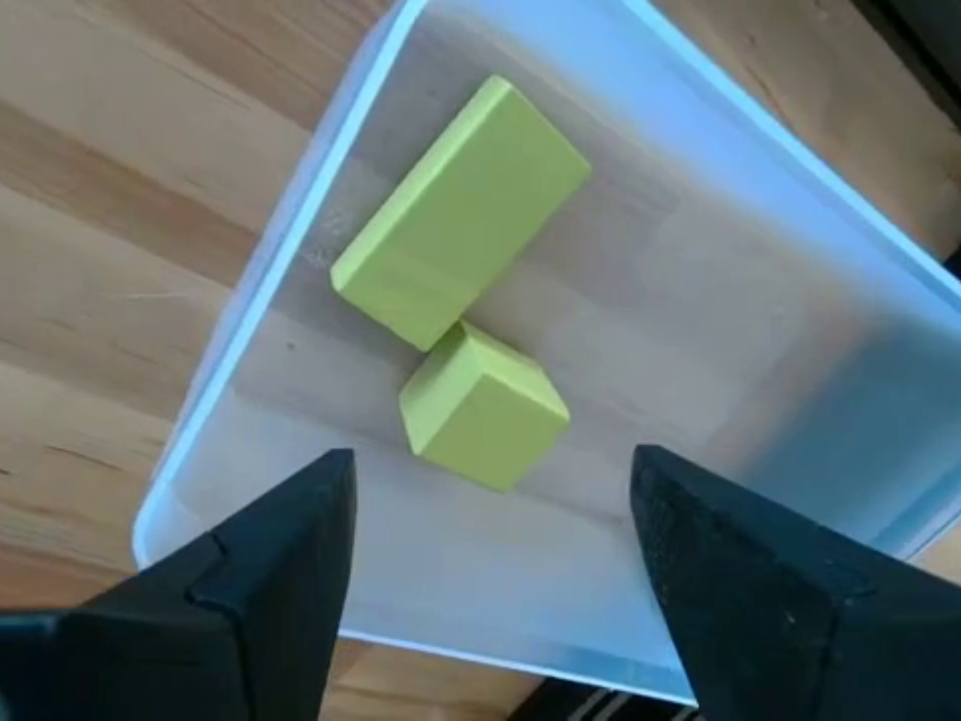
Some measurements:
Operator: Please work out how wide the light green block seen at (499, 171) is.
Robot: Just about 0.032 m.
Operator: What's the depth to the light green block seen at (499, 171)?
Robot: Approximately 0.147 m.
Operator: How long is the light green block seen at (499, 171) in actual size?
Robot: I'd say 0.060 m.
